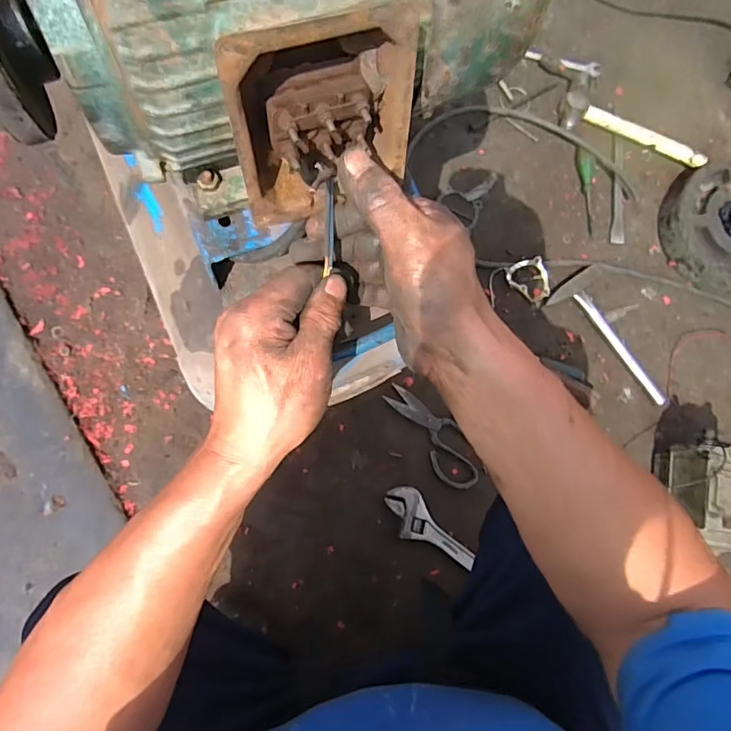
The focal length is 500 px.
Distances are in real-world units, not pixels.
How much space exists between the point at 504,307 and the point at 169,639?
685 millimetres

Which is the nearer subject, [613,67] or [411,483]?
[411,483]

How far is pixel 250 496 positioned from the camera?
0.278m

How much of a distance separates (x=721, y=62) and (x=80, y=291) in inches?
47.10

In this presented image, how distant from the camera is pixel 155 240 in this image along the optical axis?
42.9 cm

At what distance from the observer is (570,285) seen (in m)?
0.834

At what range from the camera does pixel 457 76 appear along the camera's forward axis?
0.307m

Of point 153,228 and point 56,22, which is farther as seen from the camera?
point 153,228

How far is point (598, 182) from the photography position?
887 mm

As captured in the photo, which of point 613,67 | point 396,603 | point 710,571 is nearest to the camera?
point 710,571

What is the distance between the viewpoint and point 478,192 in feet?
2.773

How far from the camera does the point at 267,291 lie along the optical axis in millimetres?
274

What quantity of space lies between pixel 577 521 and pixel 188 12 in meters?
0.326

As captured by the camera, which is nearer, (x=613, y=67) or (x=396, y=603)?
(x=396, y=603)

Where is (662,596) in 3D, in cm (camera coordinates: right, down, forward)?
(17.4, 13.6, 28.4)

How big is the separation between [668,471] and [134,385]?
81.2cm

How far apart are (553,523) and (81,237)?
0.718m

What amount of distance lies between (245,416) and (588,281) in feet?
2.393

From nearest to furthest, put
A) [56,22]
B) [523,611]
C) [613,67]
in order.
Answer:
1. [56,22]
2. [523,611]
3. [613,67]

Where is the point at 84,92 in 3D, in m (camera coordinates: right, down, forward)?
(-0.134, -0.129, 0.245)

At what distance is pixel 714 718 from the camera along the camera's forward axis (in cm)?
23.6

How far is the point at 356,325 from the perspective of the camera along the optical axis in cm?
39.8

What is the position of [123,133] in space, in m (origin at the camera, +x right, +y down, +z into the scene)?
(-0.128, -0.122, 0.272)
